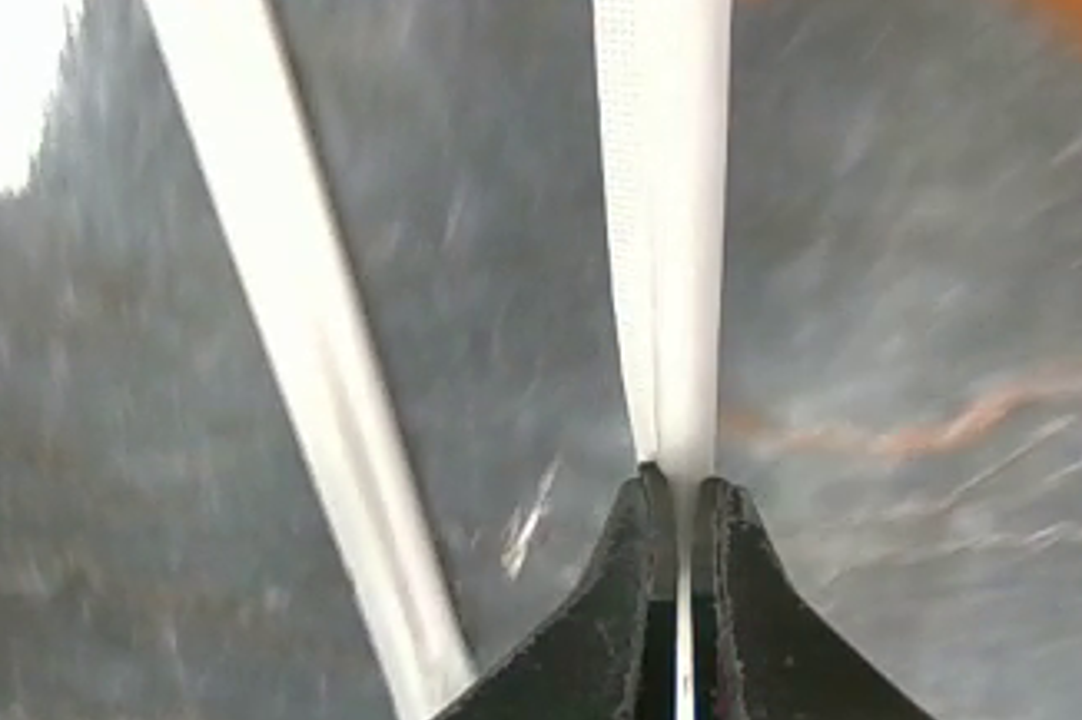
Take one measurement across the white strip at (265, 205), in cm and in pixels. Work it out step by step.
Actual size ≈ 2.3 cm
Opposite edges: (221, 219), (323, 189)
Size in the image = sqrt((323 - 221)^2 + (219 - 189)^2) = 106 px
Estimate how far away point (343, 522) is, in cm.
29.6
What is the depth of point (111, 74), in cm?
26.7
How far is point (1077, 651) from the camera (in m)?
0.32
